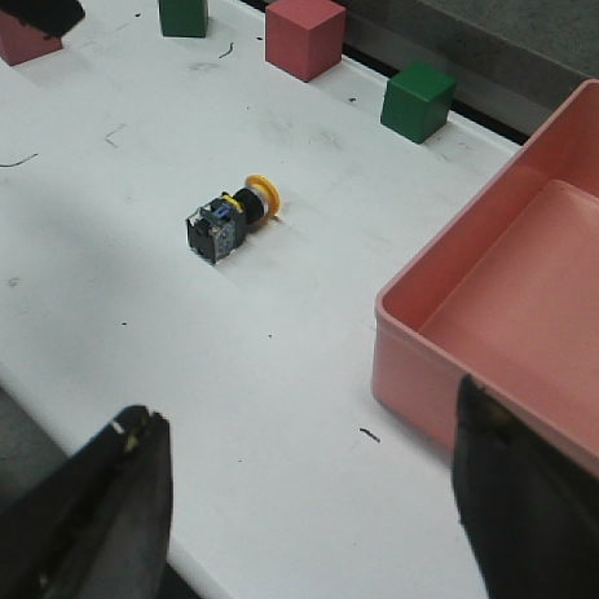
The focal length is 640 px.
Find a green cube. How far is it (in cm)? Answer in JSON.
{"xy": [419, 93], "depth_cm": 58.7}
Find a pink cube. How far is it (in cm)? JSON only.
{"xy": [304, 22], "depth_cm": 63.3}
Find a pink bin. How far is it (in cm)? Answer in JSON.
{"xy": [563, 291], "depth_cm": 50.4}
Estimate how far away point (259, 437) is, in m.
0.418
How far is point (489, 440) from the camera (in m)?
0.095
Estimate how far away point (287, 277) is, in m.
0.507
